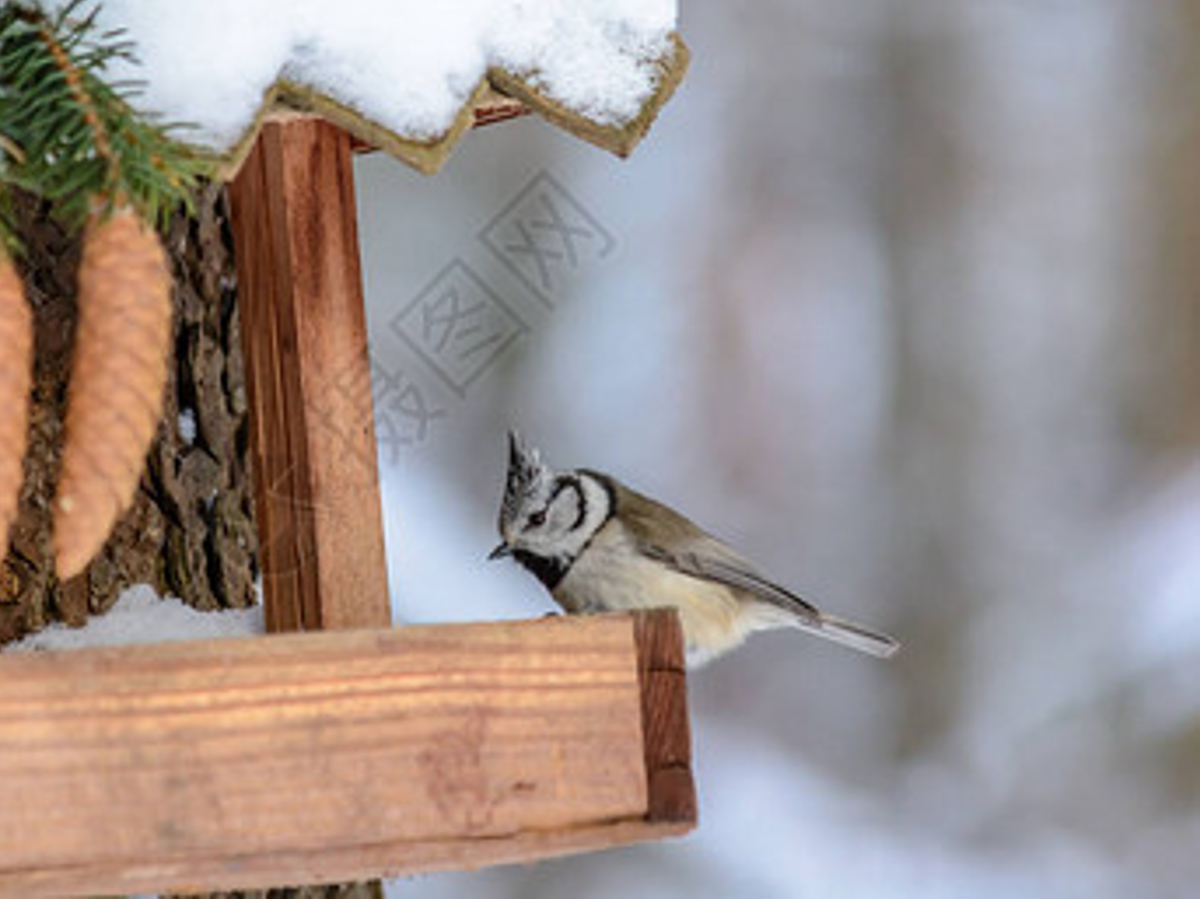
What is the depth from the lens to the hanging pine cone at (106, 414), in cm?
516.4
